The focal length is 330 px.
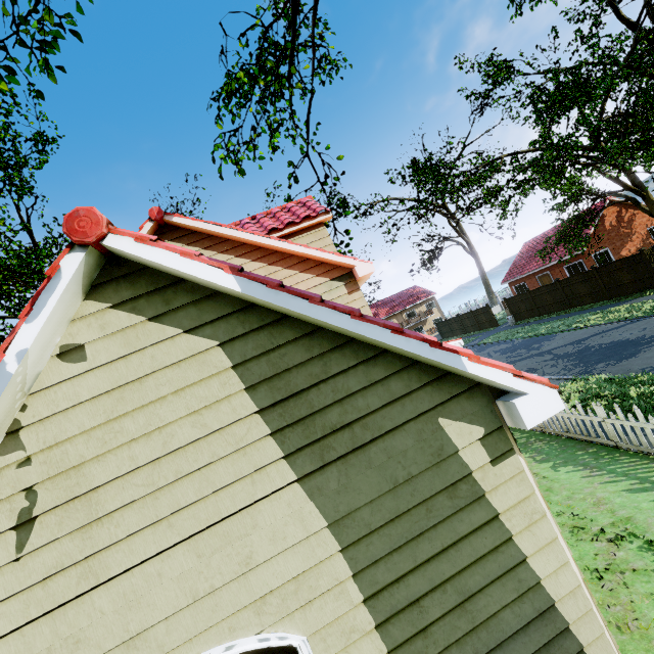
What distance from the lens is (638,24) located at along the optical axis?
24172 millimetres

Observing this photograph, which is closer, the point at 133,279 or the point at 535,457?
the point at 133,279

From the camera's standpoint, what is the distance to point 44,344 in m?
2.87

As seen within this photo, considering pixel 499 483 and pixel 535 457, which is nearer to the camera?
pixel 499 483

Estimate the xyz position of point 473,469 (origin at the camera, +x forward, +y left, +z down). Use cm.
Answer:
(338, -151, 147)

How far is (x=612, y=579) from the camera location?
4.64 meters

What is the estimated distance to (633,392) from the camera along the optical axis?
9344mm

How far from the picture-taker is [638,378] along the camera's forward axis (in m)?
10.2

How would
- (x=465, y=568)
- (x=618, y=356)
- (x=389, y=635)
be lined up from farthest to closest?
(x=618, y=356) > (x=465, y=568) > (x=389, y=635)

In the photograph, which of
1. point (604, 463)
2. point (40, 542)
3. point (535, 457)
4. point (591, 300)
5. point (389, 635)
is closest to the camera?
point (40, 542)

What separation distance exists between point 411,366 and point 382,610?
90.6 inches

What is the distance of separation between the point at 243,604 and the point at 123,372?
2352 mm

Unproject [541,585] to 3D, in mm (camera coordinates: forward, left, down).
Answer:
(3309, -2166, 2611)

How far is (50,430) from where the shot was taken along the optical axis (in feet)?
9.55

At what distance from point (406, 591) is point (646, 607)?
3.60 m

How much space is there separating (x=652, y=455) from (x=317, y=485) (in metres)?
7.83

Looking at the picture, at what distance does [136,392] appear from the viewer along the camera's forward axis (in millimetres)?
3059

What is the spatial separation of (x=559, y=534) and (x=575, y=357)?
48.1ft

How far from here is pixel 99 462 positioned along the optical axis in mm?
2932

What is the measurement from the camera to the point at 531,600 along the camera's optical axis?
327 cm

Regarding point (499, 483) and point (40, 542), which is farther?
point (499, 483)

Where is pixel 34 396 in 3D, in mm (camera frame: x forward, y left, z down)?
(2938, 2630, 629)

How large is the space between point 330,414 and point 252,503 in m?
1.09
